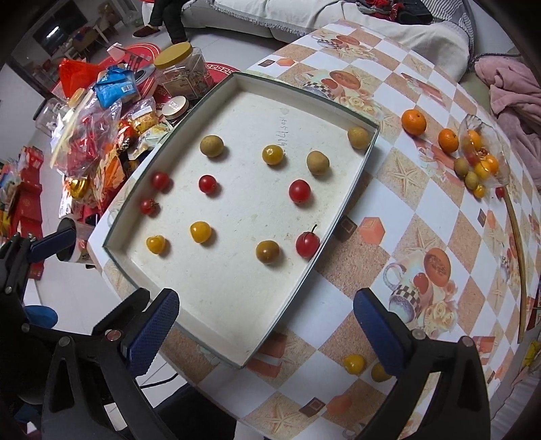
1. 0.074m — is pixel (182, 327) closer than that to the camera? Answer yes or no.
no
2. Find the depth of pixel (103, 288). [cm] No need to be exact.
About 87cm from the camera.
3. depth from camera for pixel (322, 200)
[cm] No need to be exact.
It's about 21cm away.
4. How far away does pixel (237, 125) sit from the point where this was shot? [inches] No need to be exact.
The camera is 9in from pixel (237, 125).
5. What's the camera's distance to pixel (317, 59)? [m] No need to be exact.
The depth is 0.26m.
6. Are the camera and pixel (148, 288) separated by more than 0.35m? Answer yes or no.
no
